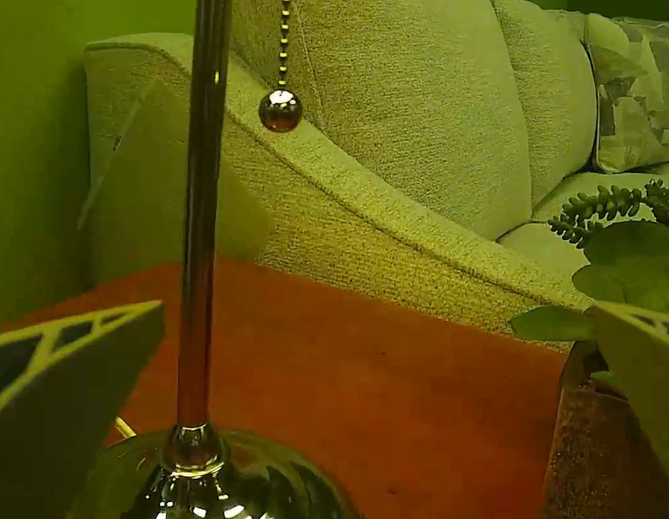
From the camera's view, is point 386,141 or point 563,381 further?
point 386,141

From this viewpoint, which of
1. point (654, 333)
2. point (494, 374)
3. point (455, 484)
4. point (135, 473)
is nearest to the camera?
point (654, 333)

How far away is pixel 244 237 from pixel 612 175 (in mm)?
1312

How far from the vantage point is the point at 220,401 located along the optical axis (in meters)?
0.417

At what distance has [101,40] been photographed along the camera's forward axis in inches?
31.42

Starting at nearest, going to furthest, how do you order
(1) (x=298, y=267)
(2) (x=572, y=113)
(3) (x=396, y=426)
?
1. (3) (x=396, y=426)
2. (1) (x=298, y=267)
3. (2) (x=572, y=113)

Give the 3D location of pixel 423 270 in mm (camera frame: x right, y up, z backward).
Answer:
(78, -13, -571)

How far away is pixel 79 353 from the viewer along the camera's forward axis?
0.299 ft

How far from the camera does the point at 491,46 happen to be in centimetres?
104.9

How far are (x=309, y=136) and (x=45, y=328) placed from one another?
596mm

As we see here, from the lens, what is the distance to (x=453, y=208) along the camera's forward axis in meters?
0.837

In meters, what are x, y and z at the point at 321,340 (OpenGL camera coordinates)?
(-0.011, -0.063, -0.497)

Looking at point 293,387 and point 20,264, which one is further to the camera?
point 20,264

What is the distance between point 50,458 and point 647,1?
2.931m

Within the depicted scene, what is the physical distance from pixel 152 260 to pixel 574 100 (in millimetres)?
1130

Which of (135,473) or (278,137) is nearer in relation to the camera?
(135,473)

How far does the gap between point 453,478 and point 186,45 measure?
56.1 centimetres

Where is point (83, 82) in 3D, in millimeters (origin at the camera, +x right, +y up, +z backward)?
(-328, 220, -797)

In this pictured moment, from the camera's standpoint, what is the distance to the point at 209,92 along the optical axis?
0.685ft

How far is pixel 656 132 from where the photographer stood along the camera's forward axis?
1695mm

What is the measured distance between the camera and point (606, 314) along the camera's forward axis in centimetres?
10.3

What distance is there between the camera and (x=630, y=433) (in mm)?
276

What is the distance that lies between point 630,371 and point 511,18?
1299 millimetres
